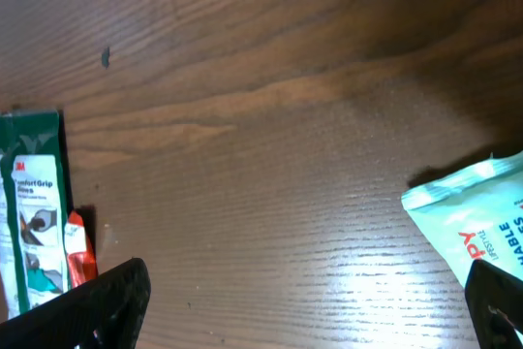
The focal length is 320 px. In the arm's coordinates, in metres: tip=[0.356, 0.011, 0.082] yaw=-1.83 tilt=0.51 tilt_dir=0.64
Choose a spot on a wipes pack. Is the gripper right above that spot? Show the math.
Wipes pack: at (518, 212)
Spot straight below the gripper: (371, 216)
Offset right in the image ≈ 0.068 m
Offset up in the image ≈ 0.014 m
Image right, in the arm's axes = (cos(yaw), sin(yaw)) = (cos(-1.83), sin(-1.83)) = (-0.256, -0.967)
Image up, in the arm's axes = (-sin(yaw), cos(yaw)) = (0.967, -0.256)
Move = offset right × image right + offset up × image up = 0.068 × (-0.256, -0.967) + 0.014 × (0.967, -0.256) = (-0.004, -0.069) m
Target = tip + move = (0.356, 0.011) + (-0.004, -0.069) = (0.352, -0.058) m
Length of the move = √((-0.004)² + (-0.069)²) = 0.069 m
Lined up (within 0.02 m)? 0.069 ≥ 0.02, so no
